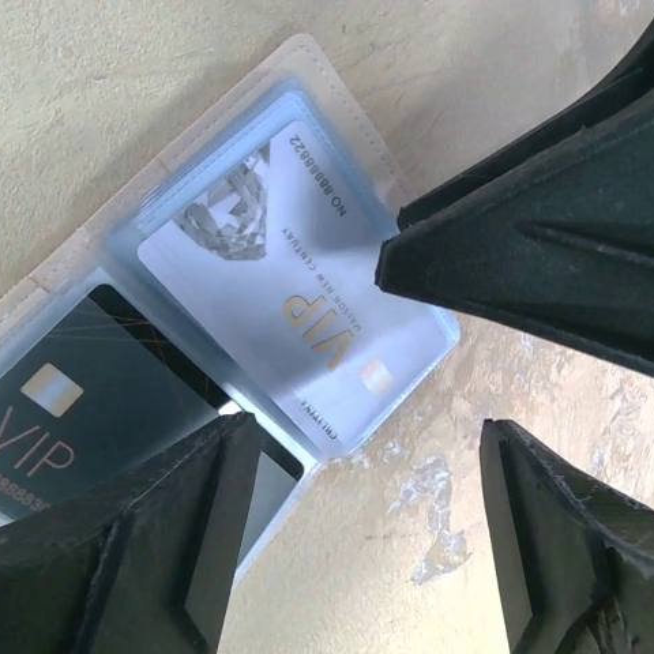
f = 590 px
Operator: The dark card closer than 3.5 cm to the fingertips? Return a boolean.
Robot: False
Operator: Measure the sideways offset of the beige-tan bifold card holder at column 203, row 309 from the jaws. Reply in plain English.
Robot: 4.2 cm to the left or so.
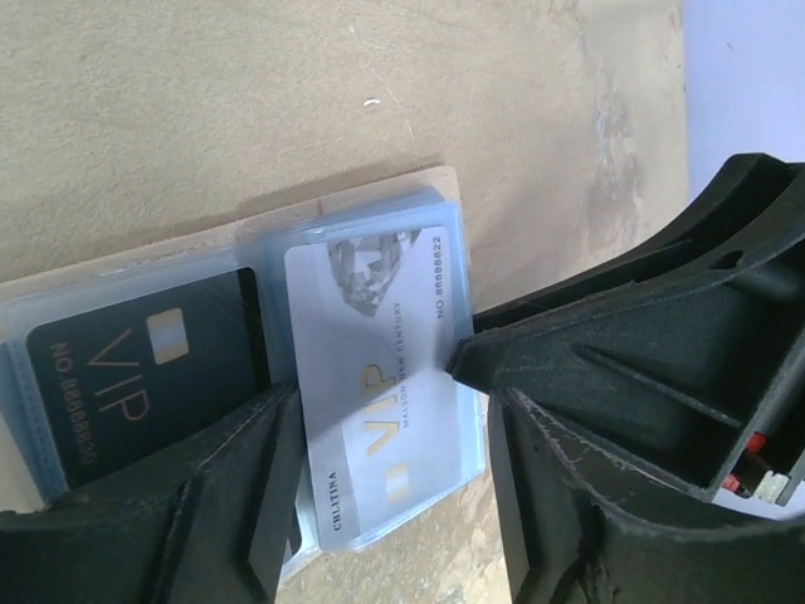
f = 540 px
Operator: The dark card closer than 3 cm to the fingertips? Return a boolean.
Robot: False
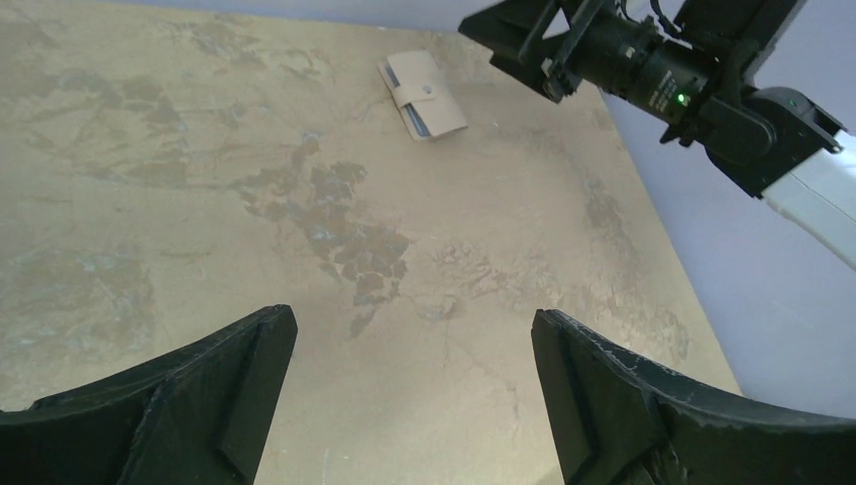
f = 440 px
Operator: The card holder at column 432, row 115 closer than 20 cm to the fingertips? Return a boolean.
Robot: False
